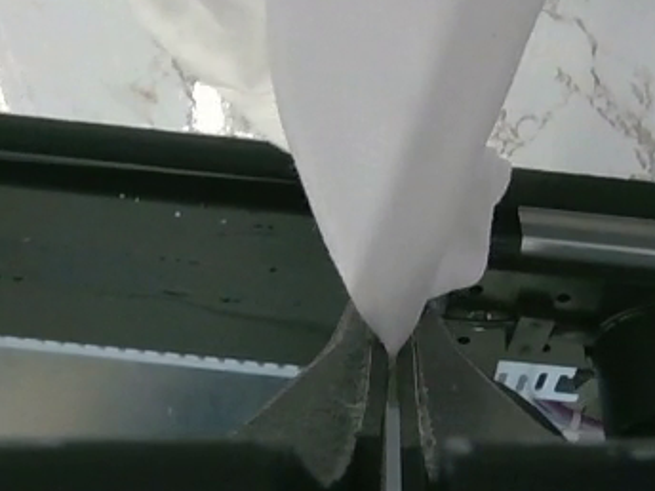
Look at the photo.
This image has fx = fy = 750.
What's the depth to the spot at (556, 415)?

41.9 centimetres

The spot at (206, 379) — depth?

43.7 centimetres

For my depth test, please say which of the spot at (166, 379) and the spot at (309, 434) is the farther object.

The spot at (166, 379)

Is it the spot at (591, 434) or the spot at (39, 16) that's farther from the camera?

The spot at (591, 434)

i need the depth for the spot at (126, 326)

40.3 centimetres

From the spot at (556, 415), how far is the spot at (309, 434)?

37.4 centimetres

